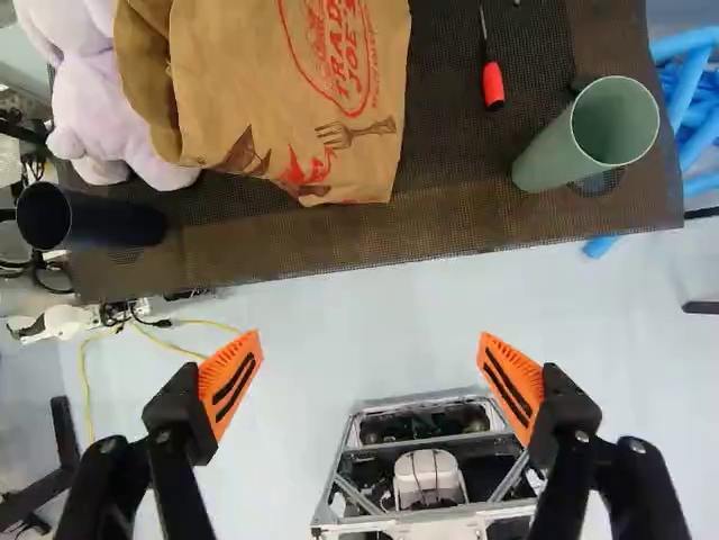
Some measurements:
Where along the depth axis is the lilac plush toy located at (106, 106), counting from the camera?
The camera is 35.5 cm from the lilac plush toy located at (106, 106).

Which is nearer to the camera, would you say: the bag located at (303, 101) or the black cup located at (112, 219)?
That would be the bag.

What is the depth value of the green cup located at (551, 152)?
I'd estimate 31.2 cm.

